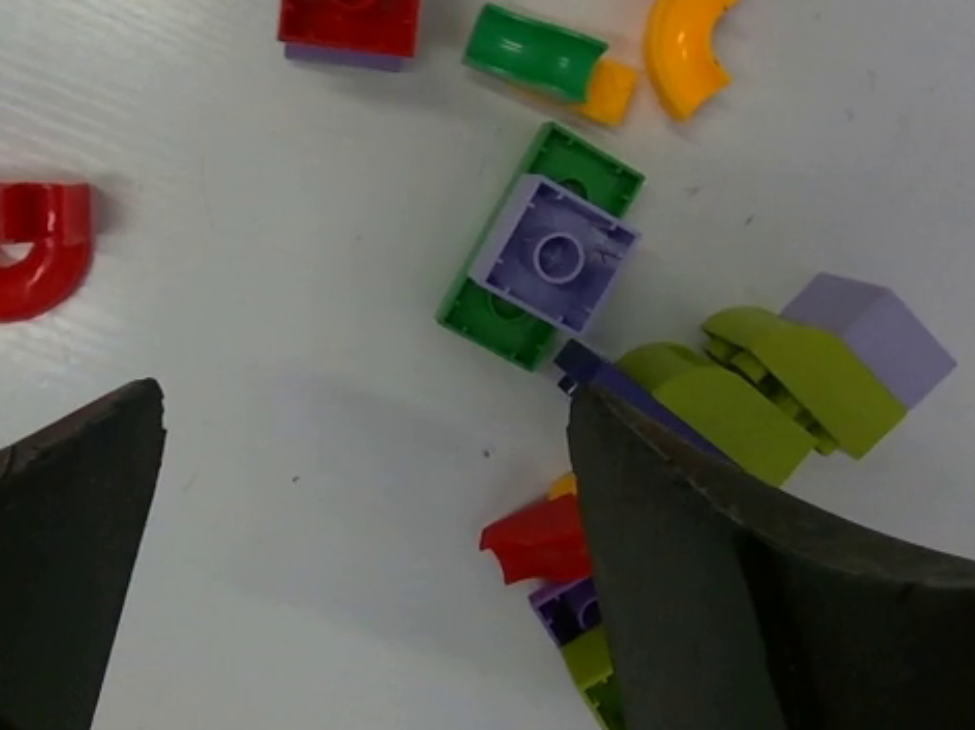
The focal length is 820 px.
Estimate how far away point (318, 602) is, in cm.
25.3
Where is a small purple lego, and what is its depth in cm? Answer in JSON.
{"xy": [567, 606], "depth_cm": 24.0}
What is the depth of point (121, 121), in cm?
22.3
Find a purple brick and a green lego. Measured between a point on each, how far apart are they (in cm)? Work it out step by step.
Purple brick: pixel (876, 324), depth ~ 21.8 cm
Green lego: pixel (797, 361), depth ~ 21.8 cm
Gap in the image plane ~ 2.4 cm
Depth gap = 21.8 - 21.8 = 0.0 cm
Straight-line distance = sqrt(gap in the image plane**2 + depth gap**2) = sqrt(2.4**2 + 0.0**2) = 2.4 cm
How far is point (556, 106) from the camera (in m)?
0.23
